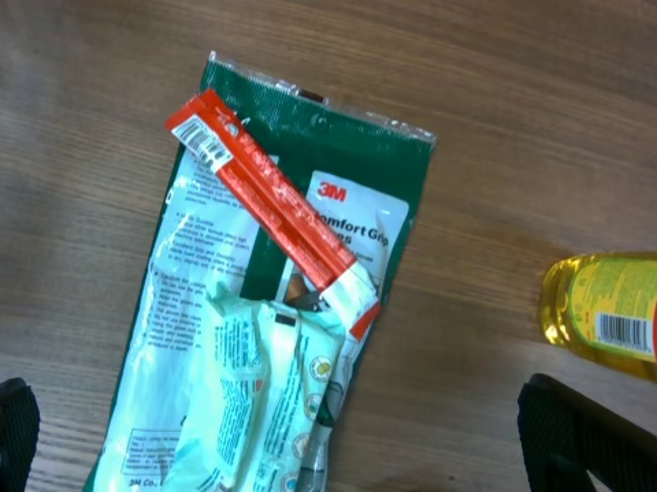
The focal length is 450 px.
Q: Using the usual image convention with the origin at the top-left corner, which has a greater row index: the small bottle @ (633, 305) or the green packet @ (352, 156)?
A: The small bottle
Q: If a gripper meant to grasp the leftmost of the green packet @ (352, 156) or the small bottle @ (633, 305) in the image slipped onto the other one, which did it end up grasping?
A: The small bottle
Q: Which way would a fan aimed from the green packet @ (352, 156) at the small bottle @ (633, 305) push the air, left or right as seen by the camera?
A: Right
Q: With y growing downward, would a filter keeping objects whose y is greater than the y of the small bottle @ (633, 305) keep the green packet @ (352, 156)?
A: No
